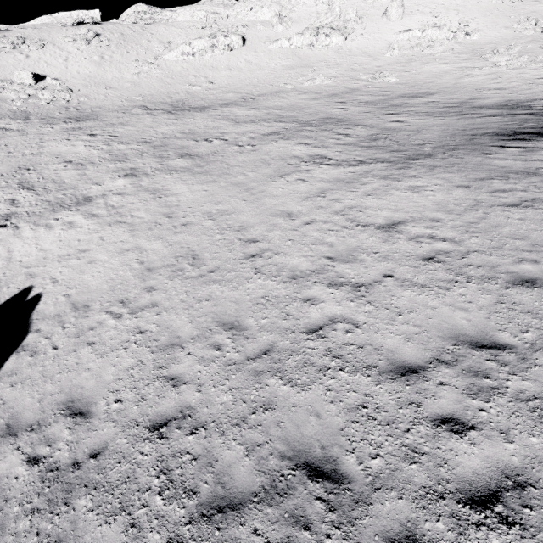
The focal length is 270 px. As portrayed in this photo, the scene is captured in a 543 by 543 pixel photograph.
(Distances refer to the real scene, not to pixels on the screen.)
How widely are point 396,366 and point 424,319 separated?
154 centimetres

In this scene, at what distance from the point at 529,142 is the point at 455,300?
41.4ft

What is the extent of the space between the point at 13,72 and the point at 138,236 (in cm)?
4087

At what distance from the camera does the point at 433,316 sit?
658 centimetres

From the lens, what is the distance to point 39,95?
3141cm

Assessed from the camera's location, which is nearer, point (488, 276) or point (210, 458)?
point (210, 458)

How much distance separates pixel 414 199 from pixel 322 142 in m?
9.47

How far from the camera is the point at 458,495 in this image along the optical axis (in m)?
4.06

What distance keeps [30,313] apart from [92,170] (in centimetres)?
1216

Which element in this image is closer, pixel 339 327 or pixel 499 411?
pixel 499 411

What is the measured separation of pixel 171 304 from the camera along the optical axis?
896cm

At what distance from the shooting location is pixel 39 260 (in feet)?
40.1

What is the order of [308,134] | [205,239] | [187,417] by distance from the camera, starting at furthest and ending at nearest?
[308,134], [205,239], [187,417]

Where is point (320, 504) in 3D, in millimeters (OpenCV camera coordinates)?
(783, 3740, 4359)

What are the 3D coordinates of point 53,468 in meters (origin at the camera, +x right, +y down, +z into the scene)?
(-4.66, 4.21, 5.79)

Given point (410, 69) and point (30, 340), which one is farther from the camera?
point (410, 69)

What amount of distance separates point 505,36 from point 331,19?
80.2 ft

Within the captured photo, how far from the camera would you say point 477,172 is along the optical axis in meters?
11.5

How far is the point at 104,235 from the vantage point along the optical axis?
42.8ft

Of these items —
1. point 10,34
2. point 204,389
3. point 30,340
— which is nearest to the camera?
point 204,389

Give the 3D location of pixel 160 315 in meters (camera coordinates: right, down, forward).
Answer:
(-3.53, 1.39, 8.66)

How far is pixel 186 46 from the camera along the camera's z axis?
40.0 metres

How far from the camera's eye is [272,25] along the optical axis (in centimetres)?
4406
